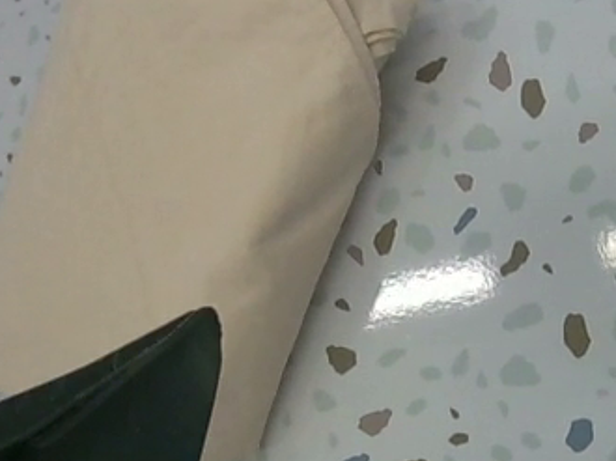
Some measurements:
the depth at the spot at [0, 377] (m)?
0.447 meters.
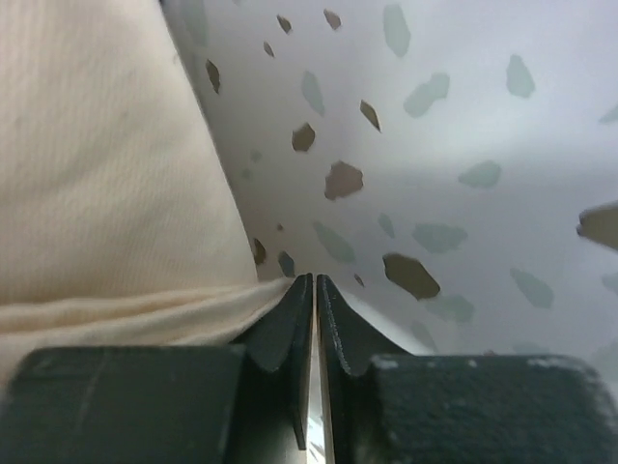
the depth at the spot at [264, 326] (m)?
0.093 meters.
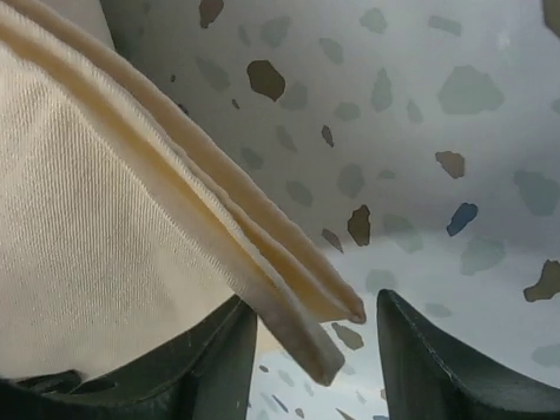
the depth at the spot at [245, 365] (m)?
0.124 meters.
